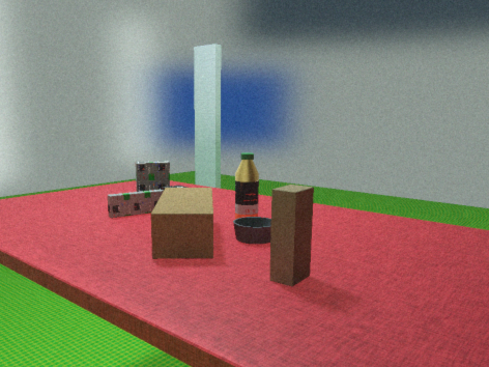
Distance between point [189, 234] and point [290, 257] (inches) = 7.6
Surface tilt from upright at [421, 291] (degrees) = 90
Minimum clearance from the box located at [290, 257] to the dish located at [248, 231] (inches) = 5.4
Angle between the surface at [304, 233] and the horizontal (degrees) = 90
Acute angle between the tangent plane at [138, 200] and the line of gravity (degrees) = 0
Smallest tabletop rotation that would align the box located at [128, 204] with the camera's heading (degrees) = 54
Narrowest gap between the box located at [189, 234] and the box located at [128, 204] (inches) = 3.9
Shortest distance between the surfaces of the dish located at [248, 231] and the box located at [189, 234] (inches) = 1.6
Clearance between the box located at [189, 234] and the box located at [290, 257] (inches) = 5.0
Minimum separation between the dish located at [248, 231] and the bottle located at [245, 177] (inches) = 3.8
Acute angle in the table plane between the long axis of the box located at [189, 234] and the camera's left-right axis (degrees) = 85
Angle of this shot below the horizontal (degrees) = 9
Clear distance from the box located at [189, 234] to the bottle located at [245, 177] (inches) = 2.3
